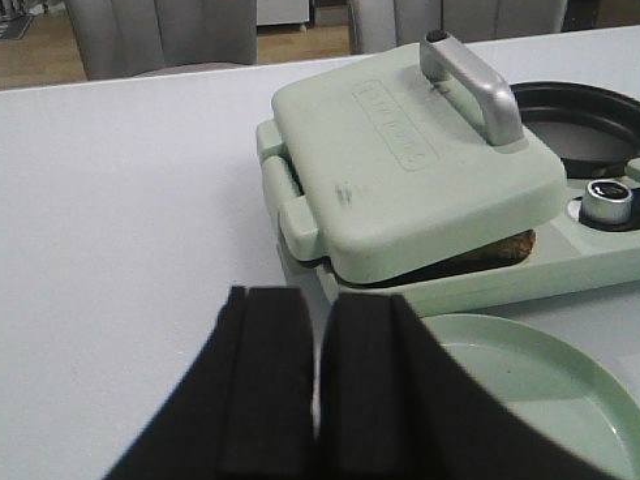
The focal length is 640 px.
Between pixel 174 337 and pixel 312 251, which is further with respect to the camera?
pixel 174 337

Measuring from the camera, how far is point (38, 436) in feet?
1.33

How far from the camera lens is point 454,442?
70 millimetres

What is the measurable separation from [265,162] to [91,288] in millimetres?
170

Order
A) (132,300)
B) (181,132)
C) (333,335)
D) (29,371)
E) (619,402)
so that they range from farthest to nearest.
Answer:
(181,132), (132,300), (29,371), (619,402), (333,335)

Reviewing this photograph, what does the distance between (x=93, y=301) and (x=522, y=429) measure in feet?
1.55

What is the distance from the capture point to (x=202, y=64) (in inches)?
67.06

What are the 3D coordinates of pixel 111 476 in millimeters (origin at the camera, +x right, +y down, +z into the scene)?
(-21, 24, 68)

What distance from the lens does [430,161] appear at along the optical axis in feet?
1.44

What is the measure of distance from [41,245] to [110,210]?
2.77 inches

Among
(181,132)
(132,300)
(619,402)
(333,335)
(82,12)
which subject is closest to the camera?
(333,335)

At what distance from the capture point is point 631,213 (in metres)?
0.47

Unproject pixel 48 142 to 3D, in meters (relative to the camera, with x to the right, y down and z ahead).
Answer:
(-0.307, -0.110, 0.723)

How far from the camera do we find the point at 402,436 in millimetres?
81

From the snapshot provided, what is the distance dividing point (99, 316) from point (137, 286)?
0.04 m

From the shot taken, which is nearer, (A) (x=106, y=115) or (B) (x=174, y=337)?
(B) (x=174, y=337)

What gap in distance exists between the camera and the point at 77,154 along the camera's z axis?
2.294ft

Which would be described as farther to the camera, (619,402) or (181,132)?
(181,132)

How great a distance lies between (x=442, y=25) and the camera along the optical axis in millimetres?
1401

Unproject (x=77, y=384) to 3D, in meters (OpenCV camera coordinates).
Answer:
(-0.161, 0.095, 0.437)

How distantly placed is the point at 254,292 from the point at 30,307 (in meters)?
0.45

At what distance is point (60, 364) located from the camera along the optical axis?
451mm
